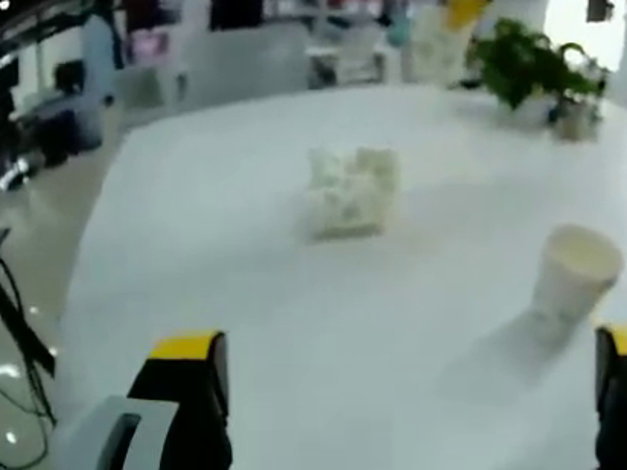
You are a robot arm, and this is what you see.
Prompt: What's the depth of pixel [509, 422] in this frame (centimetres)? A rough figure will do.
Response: 18 cm.

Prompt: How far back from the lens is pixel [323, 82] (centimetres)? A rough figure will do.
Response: 272 cm.

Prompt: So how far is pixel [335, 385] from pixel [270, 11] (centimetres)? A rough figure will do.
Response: 530 cm.

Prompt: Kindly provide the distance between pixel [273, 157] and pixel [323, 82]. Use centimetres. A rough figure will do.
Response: 243 cm.

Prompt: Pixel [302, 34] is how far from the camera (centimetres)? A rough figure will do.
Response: 104 cm.

